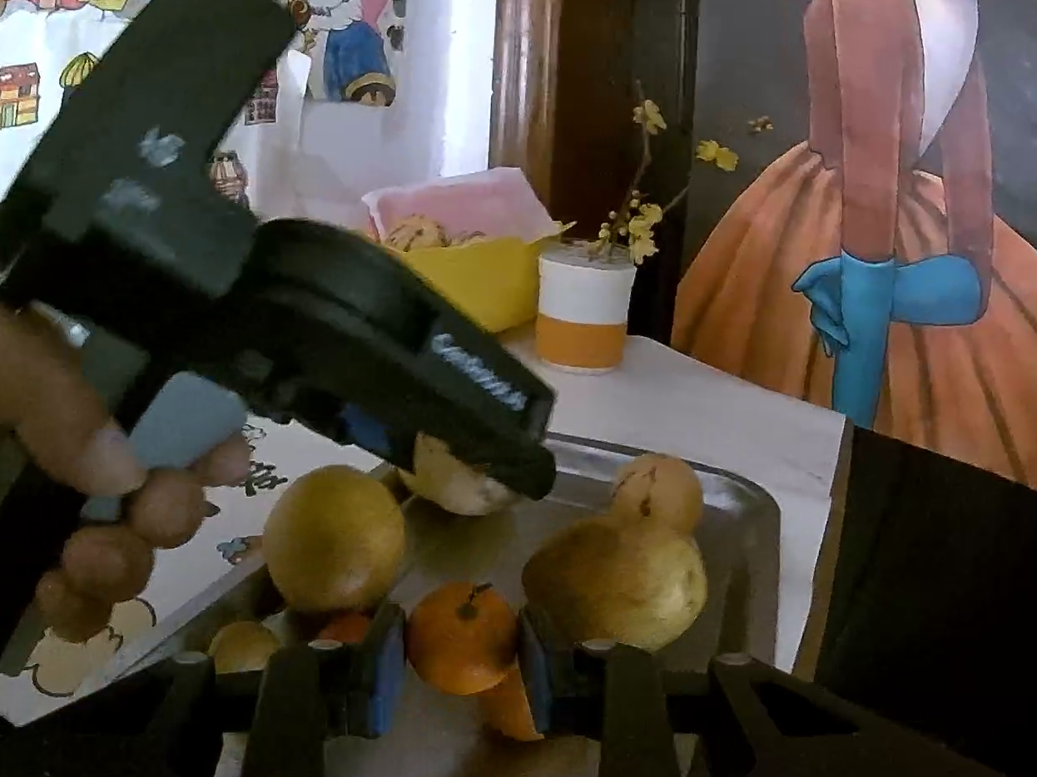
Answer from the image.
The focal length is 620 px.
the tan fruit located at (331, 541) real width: 5.4 centimetres
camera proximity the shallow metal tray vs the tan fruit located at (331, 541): the shallow metal tray
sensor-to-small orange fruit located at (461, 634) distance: 13.2 centimetres
